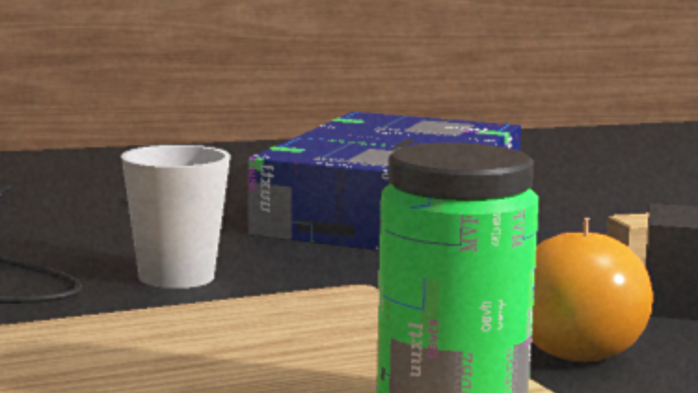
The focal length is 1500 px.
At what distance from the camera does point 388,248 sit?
737mm

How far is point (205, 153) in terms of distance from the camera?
1.018 meters

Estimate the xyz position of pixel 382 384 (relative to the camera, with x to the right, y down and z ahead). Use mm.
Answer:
(17, 94, 755)

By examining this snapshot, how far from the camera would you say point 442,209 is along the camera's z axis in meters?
0.712

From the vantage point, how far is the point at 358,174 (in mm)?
1081

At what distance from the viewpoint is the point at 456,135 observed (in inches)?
47.68

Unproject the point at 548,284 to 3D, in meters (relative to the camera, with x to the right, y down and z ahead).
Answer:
(0.109, 0.048, 0.836)

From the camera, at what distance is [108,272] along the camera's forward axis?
1.016 m

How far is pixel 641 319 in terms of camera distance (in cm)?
84.3

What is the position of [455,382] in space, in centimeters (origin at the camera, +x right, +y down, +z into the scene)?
(5.1, 8.9, 72.9)

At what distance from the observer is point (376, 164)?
1093mm

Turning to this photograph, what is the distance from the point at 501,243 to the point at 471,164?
0.130ft

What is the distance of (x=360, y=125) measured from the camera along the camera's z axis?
1.243 m
